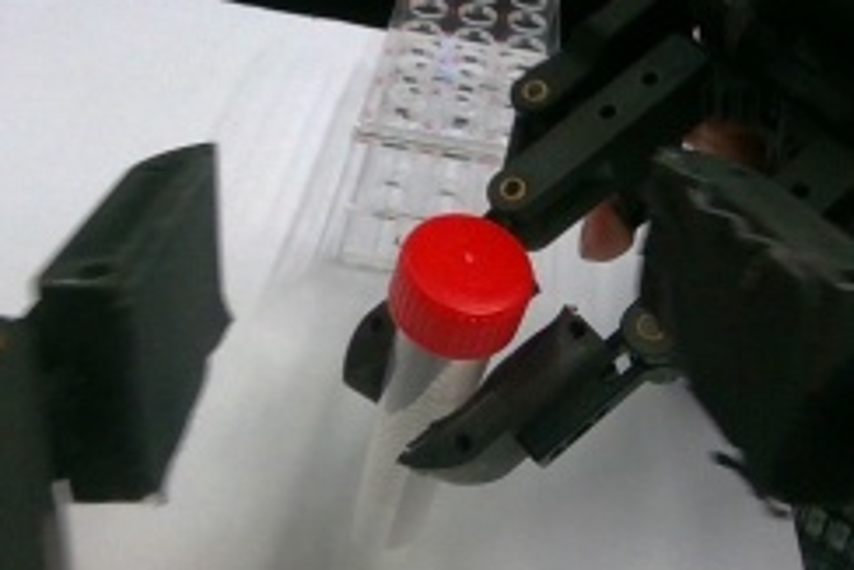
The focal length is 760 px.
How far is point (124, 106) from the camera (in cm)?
40.8
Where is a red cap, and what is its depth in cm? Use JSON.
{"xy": [463, 271], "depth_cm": 11.7}
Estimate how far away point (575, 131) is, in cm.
15.4
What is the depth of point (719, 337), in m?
0.083
